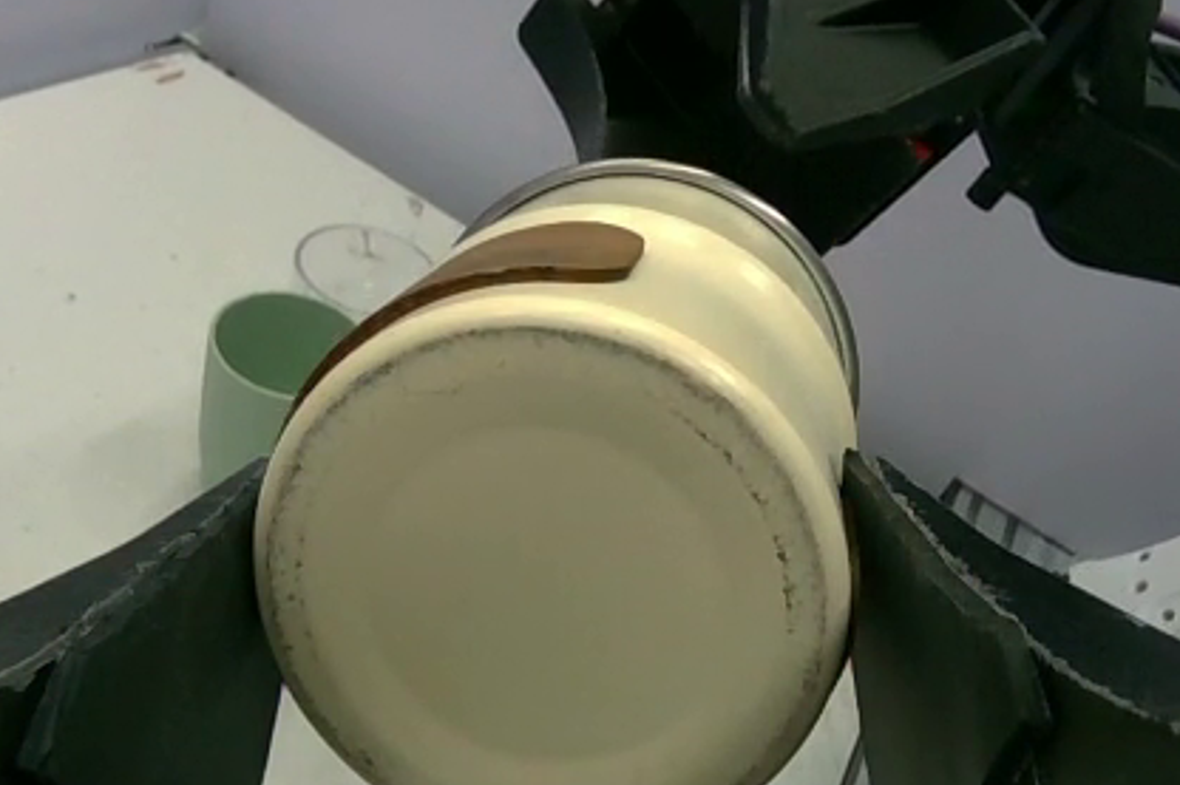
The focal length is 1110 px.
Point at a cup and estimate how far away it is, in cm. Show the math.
Pixel: (273, 338)
Edges: (198, 454), (301, 294)
Span in the image = sqrt((301 - 198)^2 + (454 - 294)^2) = 190 px
Actual span ≈ 9.4 cm
Distance from the camera = focal length * actual span / span in the image = 1110 * 9.4 / 190 = 54.9 cm
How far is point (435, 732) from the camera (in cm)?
12.1
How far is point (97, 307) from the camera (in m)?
0.647
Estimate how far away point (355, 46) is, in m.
0.908
